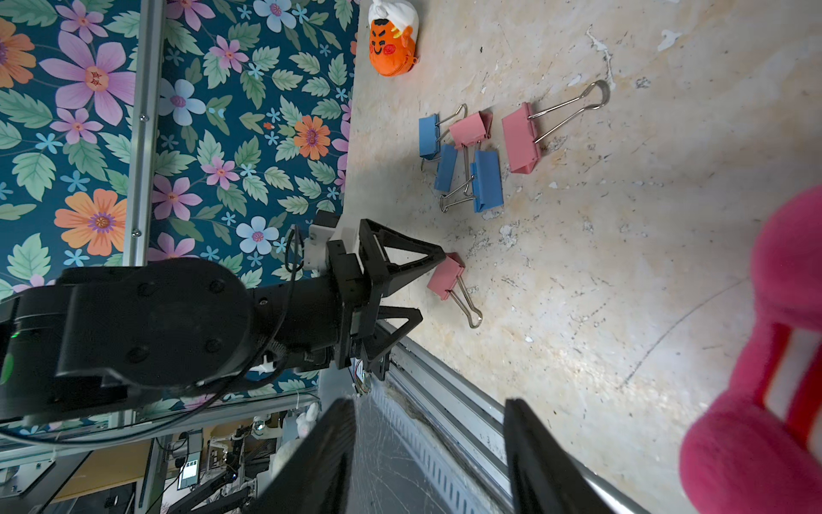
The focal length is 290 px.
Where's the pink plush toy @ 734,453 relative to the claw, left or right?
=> Right.
